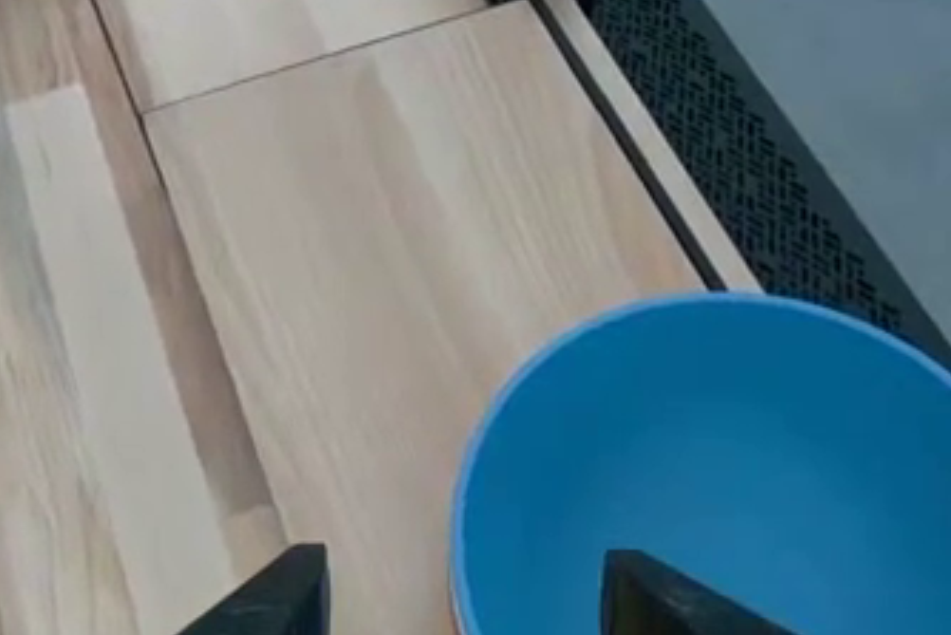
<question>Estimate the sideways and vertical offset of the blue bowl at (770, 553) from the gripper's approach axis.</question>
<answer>0.107m to the right, 0.074m down.</answer>
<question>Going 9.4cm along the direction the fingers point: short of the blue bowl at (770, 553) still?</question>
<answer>Yes.</answer>
